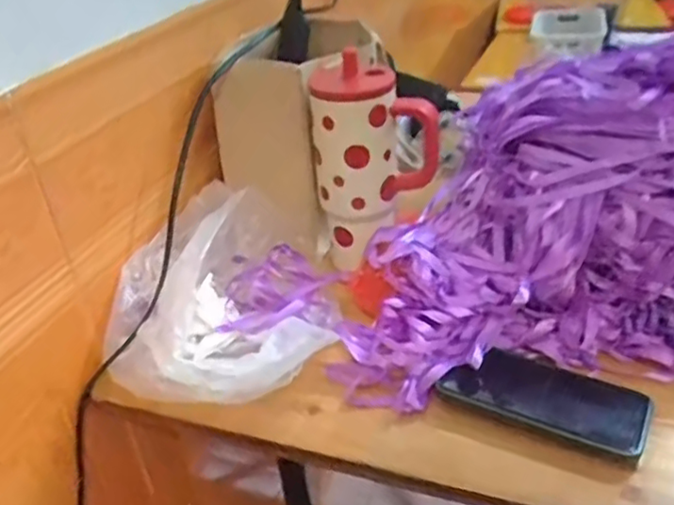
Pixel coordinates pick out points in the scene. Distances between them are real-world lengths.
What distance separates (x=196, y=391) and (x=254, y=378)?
66 millimetres

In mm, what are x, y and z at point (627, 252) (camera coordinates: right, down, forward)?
(260, 0, 585)

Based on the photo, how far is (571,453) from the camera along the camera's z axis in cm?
50.5

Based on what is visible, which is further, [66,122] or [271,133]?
[271,133]

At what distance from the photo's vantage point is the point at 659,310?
22.93 inches

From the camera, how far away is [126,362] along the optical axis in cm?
60.3

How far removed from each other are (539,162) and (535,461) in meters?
0.28

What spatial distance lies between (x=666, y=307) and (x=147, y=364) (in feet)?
1.53

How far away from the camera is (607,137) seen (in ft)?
1.98

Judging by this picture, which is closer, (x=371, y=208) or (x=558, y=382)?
(x=558, y=382)

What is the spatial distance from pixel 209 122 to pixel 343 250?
0.21 m

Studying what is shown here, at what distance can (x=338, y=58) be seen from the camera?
2.164 ft

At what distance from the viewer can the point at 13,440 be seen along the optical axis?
54.5 centimetres

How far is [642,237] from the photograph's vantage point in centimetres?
57.5

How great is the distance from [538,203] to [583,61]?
211mm

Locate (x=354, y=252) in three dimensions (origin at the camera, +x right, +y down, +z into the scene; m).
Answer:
(0.020, 0.001, 0.732)

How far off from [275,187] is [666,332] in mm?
430

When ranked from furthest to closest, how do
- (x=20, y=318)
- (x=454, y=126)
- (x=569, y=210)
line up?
(x=454, y=126)
(x=569, y=210)
(x=20, y=318)

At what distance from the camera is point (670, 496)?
0.47 metres

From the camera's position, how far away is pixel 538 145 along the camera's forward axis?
0.64 meters

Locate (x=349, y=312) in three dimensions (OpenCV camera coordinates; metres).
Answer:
(0.013, 0.065, 0.706)

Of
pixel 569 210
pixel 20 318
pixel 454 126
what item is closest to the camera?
pixel 20 318
